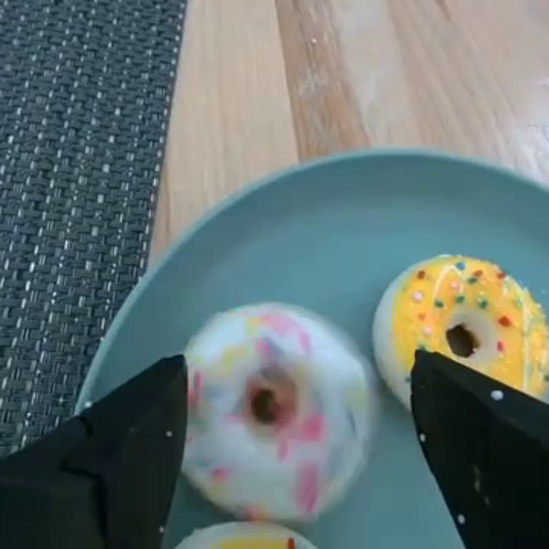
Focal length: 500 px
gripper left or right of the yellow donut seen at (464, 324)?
left

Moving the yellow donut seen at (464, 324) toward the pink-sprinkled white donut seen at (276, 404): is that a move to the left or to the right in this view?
left

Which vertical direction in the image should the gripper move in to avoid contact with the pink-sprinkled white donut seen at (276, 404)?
up

